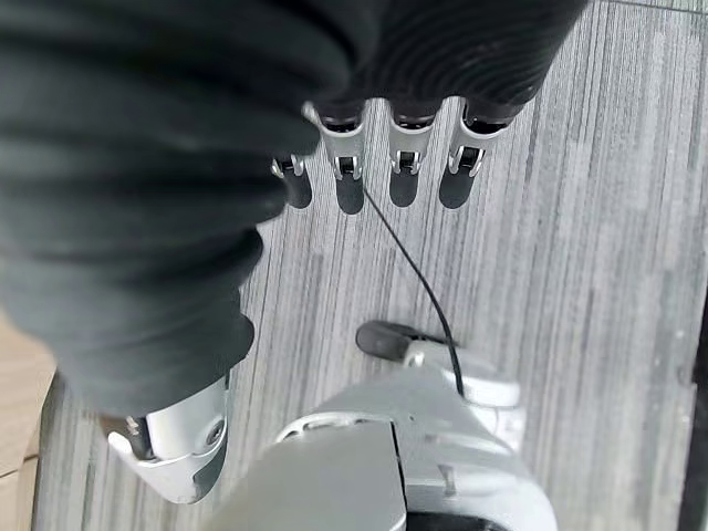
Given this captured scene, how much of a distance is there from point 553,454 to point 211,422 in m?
0.614

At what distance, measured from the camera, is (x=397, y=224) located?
56.6 cm

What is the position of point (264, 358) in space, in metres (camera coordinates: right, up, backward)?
(-0.121, -0.127, -0.580)

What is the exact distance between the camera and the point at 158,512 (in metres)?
0.593

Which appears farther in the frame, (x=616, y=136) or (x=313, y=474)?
(x=616, y=136)

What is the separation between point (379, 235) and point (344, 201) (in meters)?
0.374

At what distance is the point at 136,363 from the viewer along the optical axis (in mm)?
73

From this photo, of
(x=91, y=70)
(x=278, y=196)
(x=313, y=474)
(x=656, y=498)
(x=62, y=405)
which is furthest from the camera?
(x=62, y=405)

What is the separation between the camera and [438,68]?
0.072 metres

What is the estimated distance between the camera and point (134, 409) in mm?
84

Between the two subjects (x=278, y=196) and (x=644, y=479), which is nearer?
(x=278, y=196)

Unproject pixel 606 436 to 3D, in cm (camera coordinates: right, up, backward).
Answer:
(41.4, -23.7, -53.5)

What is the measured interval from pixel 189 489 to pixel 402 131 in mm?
161

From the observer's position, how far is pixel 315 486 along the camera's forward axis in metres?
0.110

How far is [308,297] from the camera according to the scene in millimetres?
576

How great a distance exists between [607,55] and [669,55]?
10.0cm

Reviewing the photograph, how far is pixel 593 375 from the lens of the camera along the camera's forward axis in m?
0.538

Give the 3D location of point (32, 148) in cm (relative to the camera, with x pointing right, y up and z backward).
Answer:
(-4.2, 1.8, -4.7)

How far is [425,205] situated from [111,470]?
699mm

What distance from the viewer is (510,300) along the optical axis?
0.549 metres

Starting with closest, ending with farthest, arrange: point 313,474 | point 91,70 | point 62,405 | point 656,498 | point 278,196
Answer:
point 91,70, point 278,196, point 313,474, point 656,498, point 62,405

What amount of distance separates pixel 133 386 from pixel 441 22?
9.5 cm
